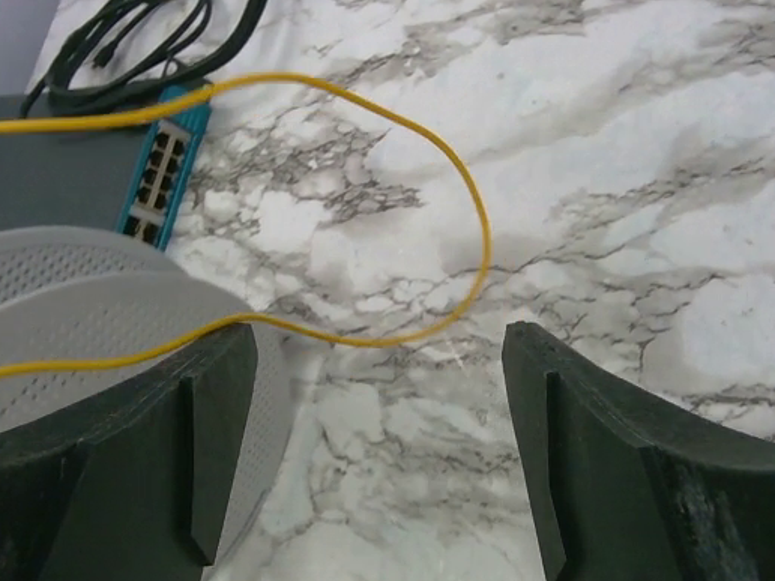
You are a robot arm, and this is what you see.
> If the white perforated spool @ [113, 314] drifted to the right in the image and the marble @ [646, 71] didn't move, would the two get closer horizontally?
Yes
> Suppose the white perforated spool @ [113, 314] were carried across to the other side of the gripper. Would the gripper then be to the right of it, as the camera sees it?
No
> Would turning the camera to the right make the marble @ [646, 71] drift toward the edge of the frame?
No
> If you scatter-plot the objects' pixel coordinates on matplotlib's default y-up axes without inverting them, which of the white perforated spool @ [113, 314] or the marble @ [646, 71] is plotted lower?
The marble
